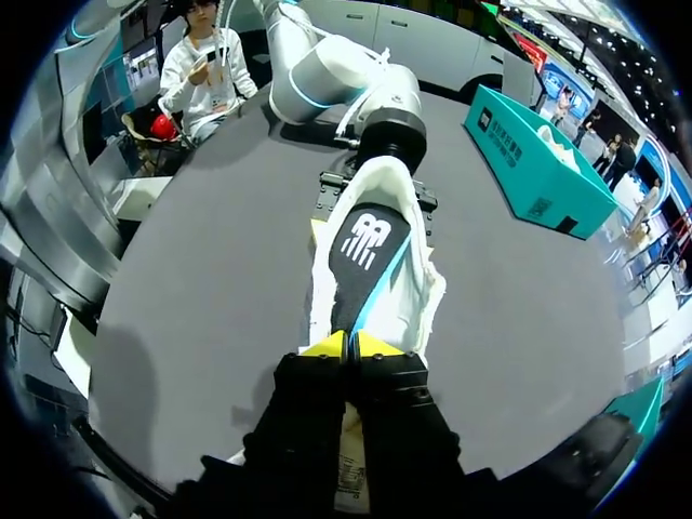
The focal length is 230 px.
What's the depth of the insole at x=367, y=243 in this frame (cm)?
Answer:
roughly 16.2 cm
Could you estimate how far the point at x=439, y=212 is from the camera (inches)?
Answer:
roughly 12.1 in
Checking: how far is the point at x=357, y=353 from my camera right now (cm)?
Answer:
roughly 9.7 cm
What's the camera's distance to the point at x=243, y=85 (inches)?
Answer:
roughly 36.6 in
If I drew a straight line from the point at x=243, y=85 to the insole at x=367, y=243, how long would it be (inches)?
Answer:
roughly 52.5 in
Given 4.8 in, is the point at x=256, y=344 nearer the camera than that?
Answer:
nope
